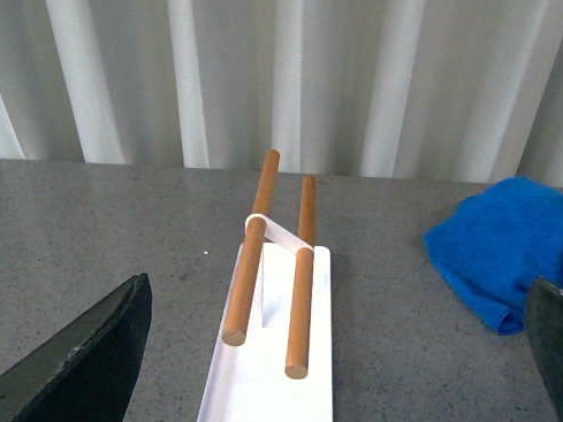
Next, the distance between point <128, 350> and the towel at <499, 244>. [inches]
around 18.9 in
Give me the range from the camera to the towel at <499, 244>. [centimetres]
around 48.9 cm
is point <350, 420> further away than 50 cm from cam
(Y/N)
N
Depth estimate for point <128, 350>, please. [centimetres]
around 9.0 cm
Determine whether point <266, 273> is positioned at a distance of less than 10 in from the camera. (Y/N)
N
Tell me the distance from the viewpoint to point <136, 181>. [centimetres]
around 68.6 cm
